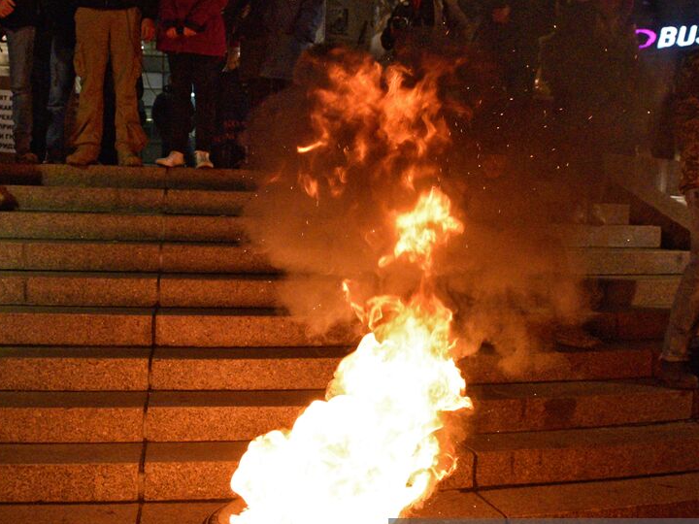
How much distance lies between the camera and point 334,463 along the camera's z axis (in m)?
3.30

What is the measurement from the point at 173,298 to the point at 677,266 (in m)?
4.29

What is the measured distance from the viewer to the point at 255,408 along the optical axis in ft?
15.2

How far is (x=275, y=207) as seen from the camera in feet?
22.6

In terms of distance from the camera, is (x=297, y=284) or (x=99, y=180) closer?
(x=297, y=284)

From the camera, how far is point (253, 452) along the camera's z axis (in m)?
3.37

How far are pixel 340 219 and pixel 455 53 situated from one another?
1.92 m

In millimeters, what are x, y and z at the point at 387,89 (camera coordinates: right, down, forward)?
(264, -1195, 6082)

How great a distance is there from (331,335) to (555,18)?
439cm

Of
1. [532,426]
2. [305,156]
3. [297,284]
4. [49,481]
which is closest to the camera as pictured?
[49,481]

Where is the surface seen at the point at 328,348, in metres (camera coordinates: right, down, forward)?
(-0.13, 0.54, 5.45)

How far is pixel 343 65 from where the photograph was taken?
8.56 meters

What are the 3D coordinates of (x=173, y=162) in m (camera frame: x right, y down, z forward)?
(-1.65, -0.93, 8.18)

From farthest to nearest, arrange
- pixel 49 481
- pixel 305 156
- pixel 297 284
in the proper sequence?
pixel 305 156
pixel 297 284
pixel 49 481

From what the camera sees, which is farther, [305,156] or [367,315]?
[305,156]

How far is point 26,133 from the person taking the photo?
799 centimetres

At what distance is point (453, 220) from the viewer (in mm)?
5822

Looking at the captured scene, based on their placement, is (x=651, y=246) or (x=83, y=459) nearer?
(x=83, y=459)

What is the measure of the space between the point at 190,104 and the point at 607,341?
4495 mm

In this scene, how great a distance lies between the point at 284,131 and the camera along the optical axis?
837 centimetres

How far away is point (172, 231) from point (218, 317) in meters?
1.44

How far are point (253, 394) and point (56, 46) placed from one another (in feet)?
15.7

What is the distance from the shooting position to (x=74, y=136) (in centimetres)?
767
